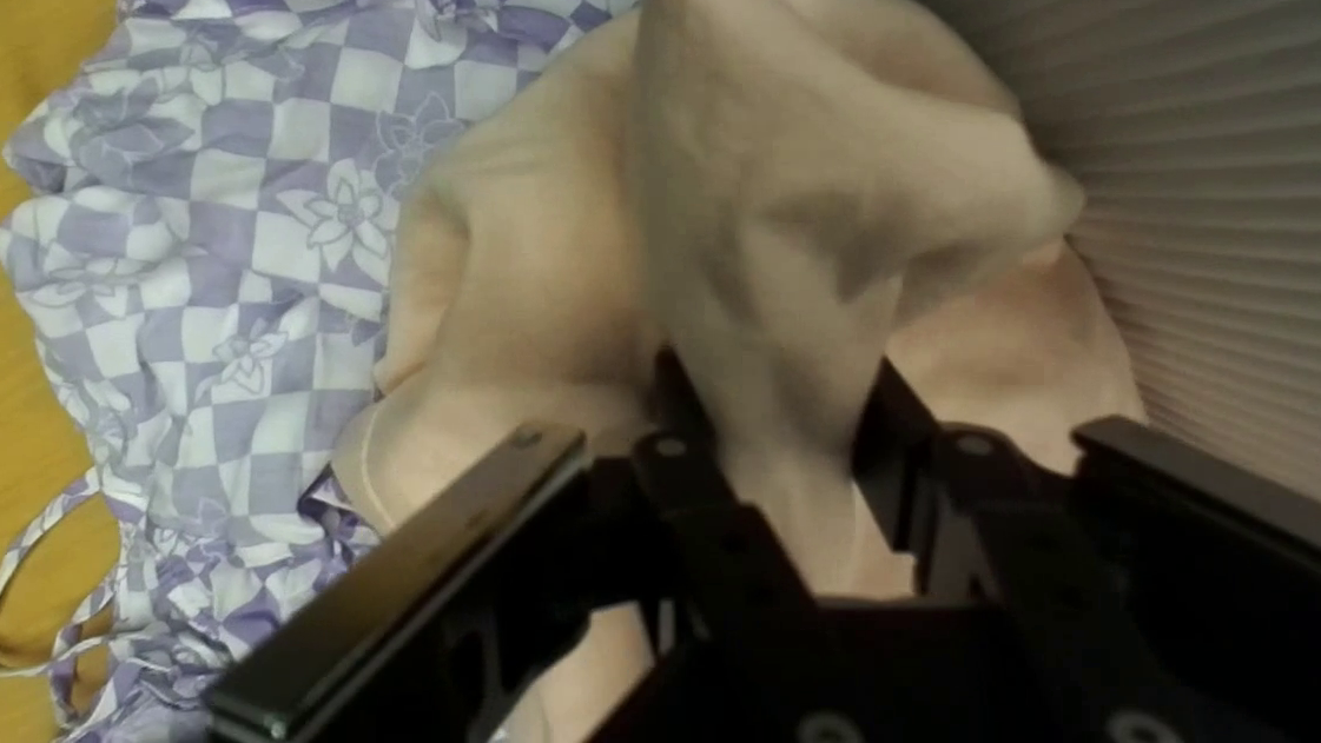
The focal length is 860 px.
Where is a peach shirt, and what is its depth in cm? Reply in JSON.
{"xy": [534, 285], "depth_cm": 17.3}
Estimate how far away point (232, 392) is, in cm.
22.3
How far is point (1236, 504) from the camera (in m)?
0.11
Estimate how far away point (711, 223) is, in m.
0.14
